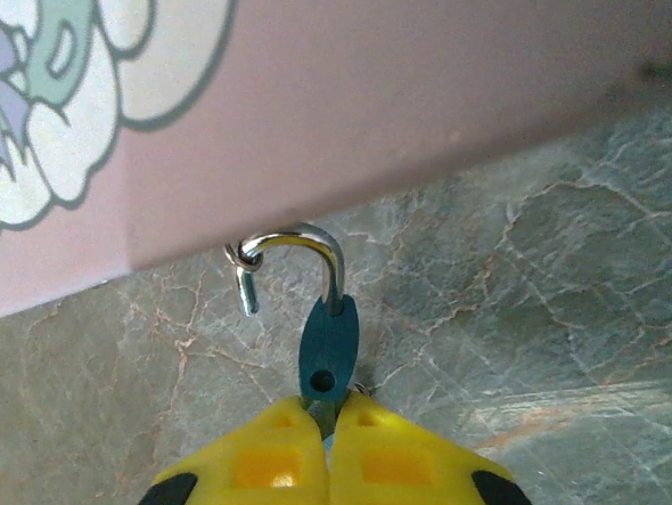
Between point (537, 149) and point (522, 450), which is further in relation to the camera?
point (522, 450)

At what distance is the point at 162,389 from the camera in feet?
0.63

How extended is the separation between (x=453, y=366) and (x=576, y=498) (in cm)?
4.1

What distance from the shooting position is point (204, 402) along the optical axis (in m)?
0.18

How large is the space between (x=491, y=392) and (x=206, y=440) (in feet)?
0.42

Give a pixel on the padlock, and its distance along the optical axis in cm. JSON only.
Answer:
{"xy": [328, 347], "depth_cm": 9.1}

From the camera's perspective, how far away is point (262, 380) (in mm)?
154

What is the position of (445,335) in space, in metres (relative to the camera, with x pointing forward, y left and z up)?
(0.111, -0.027, -0.021)

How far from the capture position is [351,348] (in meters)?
0.09

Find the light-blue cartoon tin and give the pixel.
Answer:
(304, 98)

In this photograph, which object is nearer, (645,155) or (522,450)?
(645,155)

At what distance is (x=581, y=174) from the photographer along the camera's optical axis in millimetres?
86

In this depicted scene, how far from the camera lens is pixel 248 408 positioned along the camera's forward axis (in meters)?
0.16

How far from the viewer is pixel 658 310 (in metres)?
0.09

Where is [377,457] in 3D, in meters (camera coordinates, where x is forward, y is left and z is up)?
(0.071, -0.007, -0.033)

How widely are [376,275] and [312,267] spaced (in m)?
0.02

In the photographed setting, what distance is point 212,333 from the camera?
162mm

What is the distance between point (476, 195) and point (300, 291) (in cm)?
6.0

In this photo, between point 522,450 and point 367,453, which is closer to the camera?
point 367,453
